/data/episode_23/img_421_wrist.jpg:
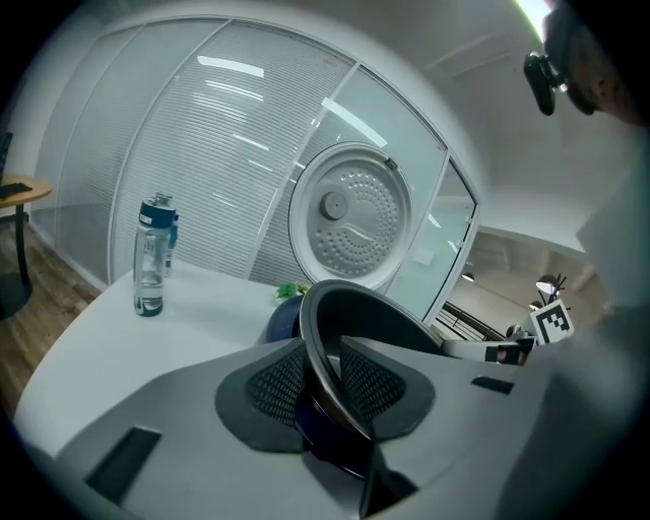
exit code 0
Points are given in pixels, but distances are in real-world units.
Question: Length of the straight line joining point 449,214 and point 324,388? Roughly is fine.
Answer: 199 centimeters.

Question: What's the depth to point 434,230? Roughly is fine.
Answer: 136 centimeters.

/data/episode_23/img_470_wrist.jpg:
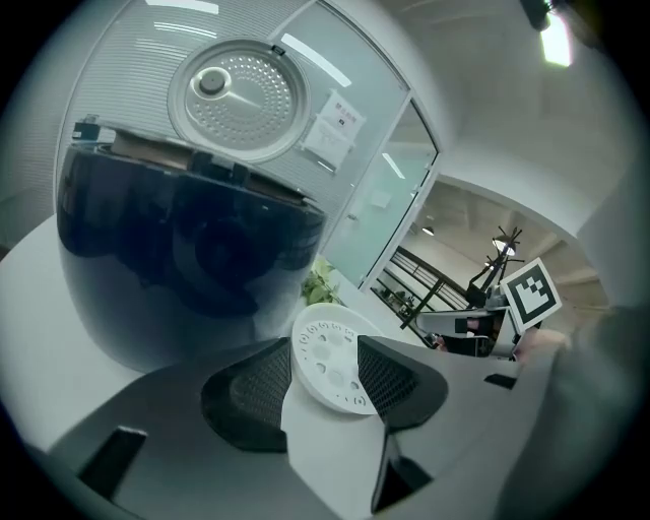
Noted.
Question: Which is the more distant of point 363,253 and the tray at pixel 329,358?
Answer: Point 363,253.

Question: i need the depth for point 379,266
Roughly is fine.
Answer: 200 centimeters.

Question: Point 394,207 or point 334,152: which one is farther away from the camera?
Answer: Point 394,207.

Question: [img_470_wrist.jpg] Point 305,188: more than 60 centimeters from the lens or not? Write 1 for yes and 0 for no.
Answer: 1

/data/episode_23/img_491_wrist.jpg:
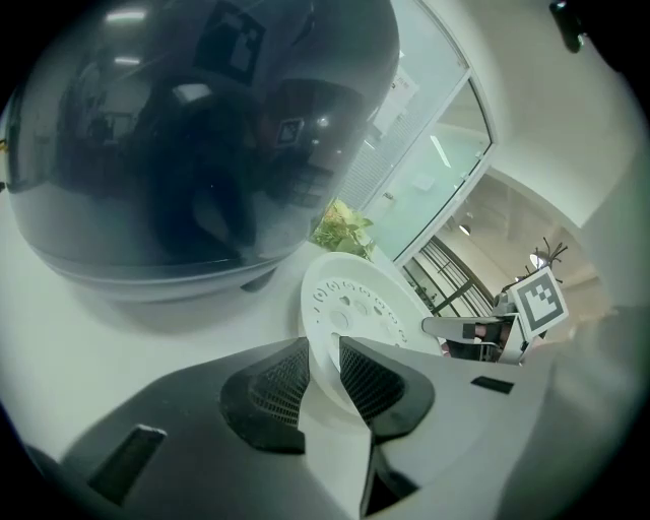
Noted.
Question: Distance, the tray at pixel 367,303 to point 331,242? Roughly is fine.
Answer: 13 centimeters.

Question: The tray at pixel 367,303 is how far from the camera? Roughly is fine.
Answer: 20 centimeters.

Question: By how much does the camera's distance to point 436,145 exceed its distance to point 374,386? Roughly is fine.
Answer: 90 centimeters.

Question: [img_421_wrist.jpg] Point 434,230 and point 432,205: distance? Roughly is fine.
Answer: 33 centimeters.

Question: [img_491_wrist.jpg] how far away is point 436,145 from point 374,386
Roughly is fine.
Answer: 170 centimeters.

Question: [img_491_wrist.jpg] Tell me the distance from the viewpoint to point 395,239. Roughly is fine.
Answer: 181 centimeters.

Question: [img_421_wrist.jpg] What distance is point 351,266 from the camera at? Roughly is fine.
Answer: 28 centimeters.

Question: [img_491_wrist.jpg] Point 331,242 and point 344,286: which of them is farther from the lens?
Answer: Point 331,242.

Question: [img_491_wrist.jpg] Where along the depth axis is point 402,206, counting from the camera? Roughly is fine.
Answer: 166 centimeters.

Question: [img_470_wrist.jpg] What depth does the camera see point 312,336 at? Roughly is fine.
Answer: 26 centimeters.

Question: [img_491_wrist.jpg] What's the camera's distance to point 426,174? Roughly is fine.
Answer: 118 centimeters.

